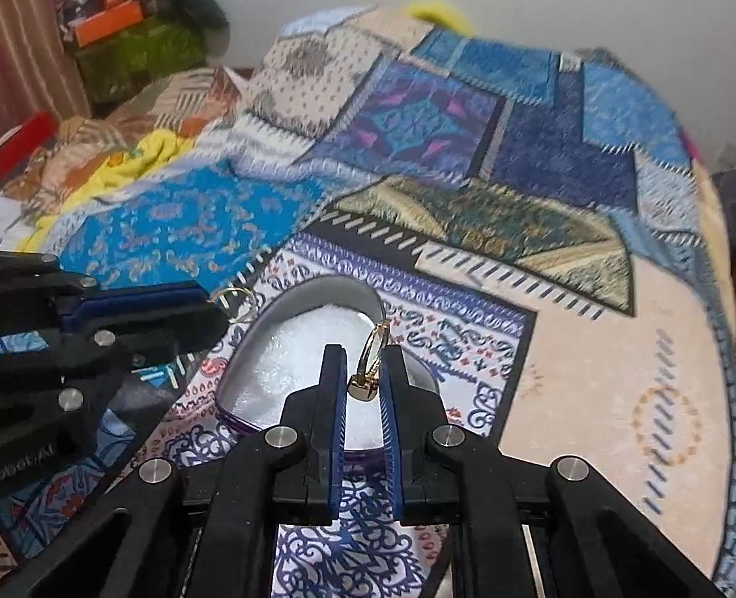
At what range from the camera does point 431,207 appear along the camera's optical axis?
12.04 inches

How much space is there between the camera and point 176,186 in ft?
1.21

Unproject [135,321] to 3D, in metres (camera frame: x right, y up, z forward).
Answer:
(-0.073, -0.009, 0.113)

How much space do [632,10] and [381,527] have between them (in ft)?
4.77

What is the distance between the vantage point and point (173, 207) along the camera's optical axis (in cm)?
31.8

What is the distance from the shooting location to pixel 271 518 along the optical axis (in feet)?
0.21

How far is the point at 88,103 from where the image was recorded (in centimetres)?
137.5

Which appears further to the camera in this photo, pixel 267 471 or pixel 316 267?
pixel 316 267

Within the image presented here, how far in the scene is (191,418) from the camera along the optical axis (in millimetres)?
198

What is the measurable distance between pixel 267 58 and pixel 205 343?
0.63m

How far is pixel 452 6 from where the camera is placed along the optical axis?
106.9 cm

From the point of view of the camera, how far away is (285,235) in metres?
0.30

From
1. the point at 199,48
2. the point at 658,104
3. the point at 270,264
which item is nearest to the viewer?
the point at 270,264

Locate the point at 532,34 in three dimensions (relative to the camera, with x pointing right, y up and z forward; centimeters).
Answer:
(55.7, 85.5, 104.1)

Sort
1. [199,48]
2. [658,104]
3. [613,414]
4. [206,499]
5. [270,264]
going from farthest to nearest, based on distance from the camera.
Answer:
1. [199,48]
2. [658,104]
3. [270,264]
4. [613,414]
5. [206,499]

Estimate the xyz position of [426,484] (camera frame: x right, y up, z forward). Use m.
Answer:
(0.012, -0.037, 0.074)

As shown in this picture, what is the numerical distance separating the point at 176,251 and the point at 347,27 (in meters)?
0.52

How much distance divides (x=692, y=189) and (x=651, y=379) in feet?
1.31

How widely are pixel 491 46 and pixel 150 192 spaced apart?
2.164 ft

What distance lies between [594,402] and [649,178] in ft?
1.28

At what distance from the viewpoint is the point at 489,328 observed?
234mm

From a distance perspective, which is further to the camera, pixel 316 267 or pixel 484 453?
pixel 316 267
